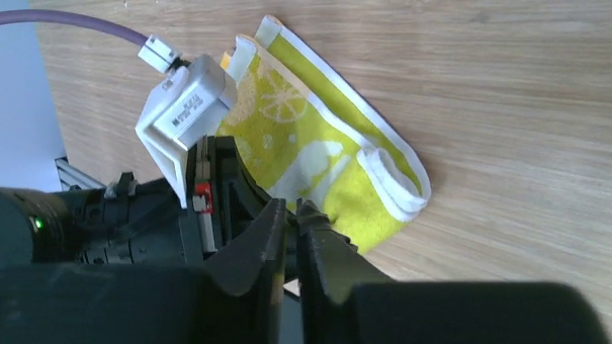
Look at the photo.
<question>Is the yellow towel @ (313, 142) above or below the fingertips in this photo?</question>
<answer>above</answer>
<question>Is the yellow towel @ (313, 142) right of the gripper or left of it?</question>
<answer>right</answer>
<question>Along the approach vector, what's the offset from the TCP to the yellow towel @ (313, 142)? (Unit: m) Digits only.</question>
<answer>0.110</answer>
